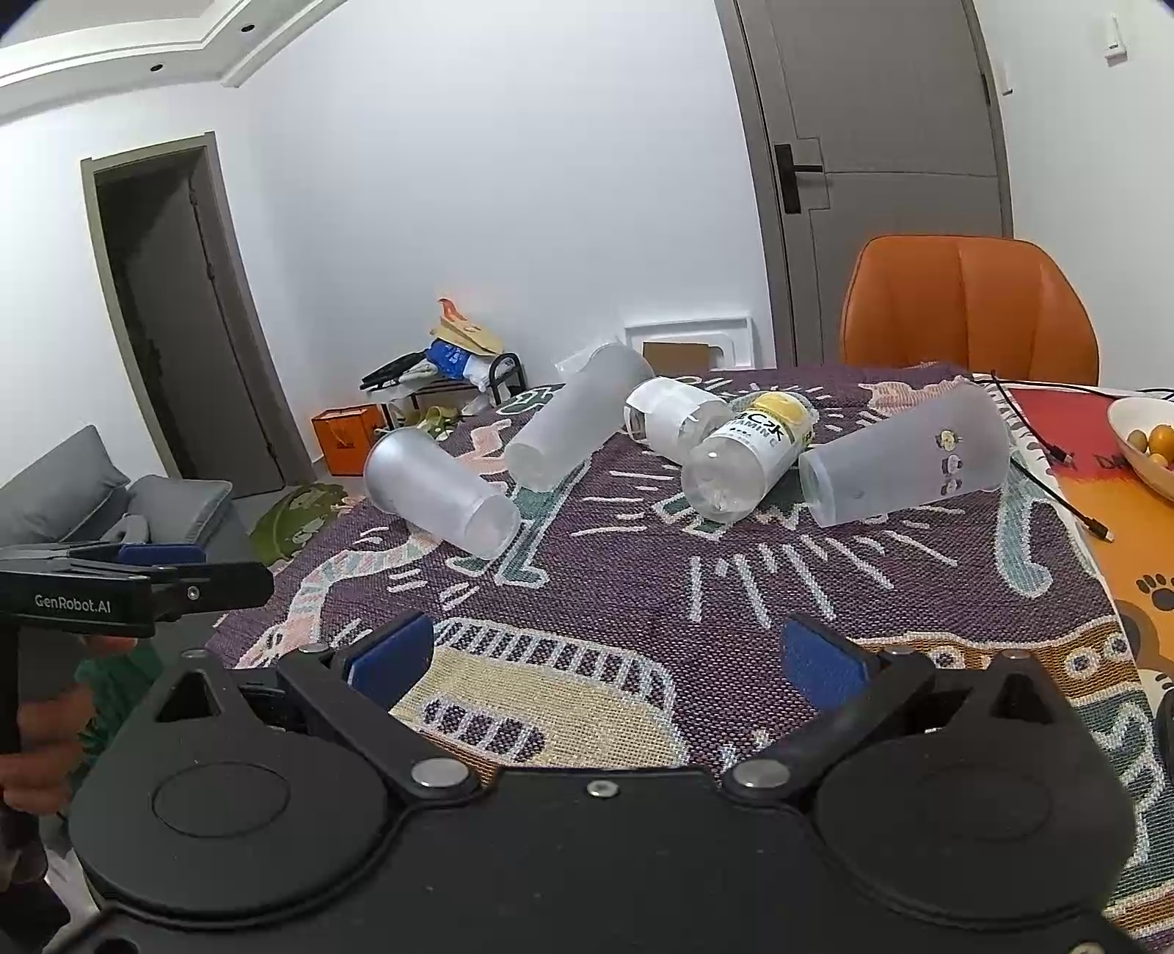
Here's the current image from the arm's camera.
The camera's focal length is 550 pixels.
Quick one: is the plastic bottle near (727, 475) under 0.1 meters wide? Answer in JSON.
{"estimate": true}
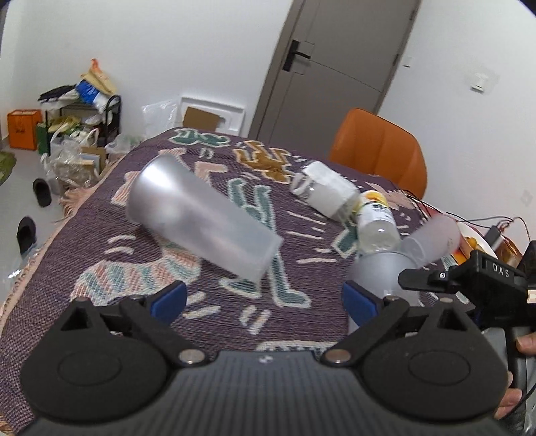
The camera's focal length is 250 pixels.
Quick one: is the frosted cup near (172, 202) under 0.11 meters wide? Answer in JSON.
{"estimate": true}
